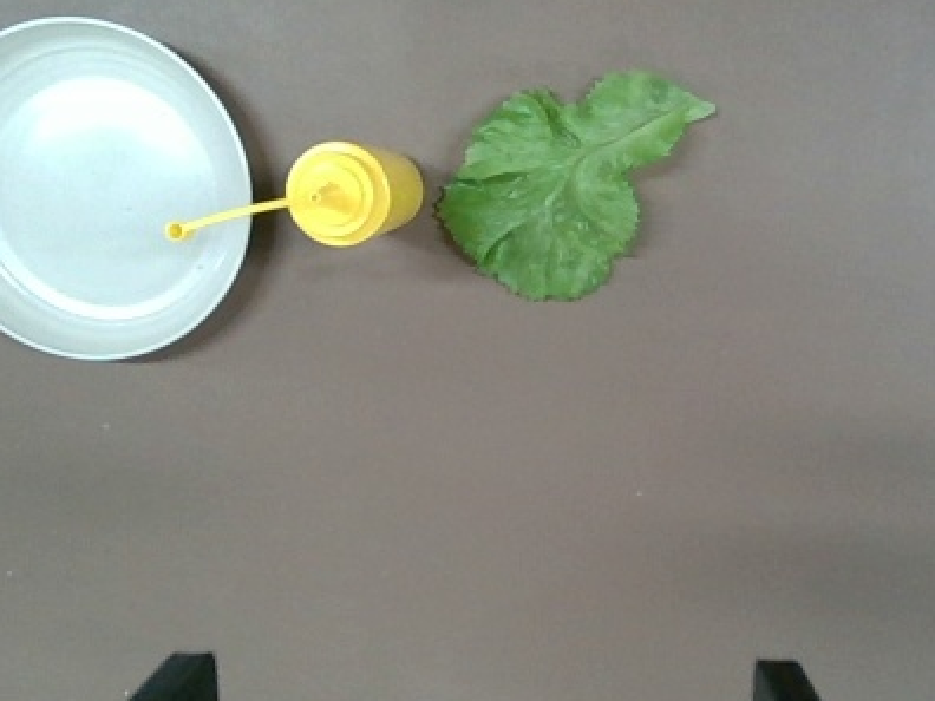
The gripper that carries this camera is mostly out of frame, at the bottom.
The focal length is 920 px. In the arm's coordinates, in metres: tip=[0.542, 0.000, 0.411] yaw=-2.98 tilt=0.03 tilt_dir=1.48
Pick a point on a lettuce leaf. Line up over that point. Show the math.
Lettuce leaf: at (539, 204)
Spot straight below the gripper: (535, 347)
Offset right in the picture ≈ 0.004 m
Offset up in the picture ≈ 0.088 m
Picture right, in the arm's axes = (cos(yaw), sin(yaw)) = (cos(-2.98), sin(-2.98)) = (-0.987, -0.161)
Picture up, in the arm's axes = (-sin(yaw), cos(yaw)) = (0.161, -0.987)
Move = offset right × picture right + offset up × picture up = 0.004 × (-0.987, -0.161) + 0.088 × (0.161, -0.987) = (0.010, -0.087) m
New position = tip + move = (0.542, 0.000) + (0.010, -0.087) = (0.552, -0.087) m
Length of the move = √(0.010² + (-0.087)²) = 0.088 m
Already lined up (within 0.02 m)? 0.088 ≥ 0.02, so no
